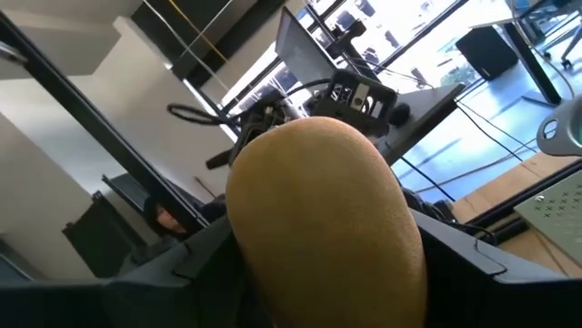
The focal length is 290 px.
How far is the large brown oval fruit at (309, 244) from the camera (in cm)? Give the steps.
Real span ≈ 4.5 cm
Endpoints: (251, 270), (405, 202)
Span in the image = √((405 - 251)² + (270 - 202)²) = 168 px
Depth = focal length · real span / span in the image = 290 · 4.5 / 168 = 7.8 cm
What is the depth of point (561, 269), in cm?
42.8
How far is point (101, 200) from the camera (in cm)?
241.4
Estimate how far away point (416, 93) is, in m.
1.09
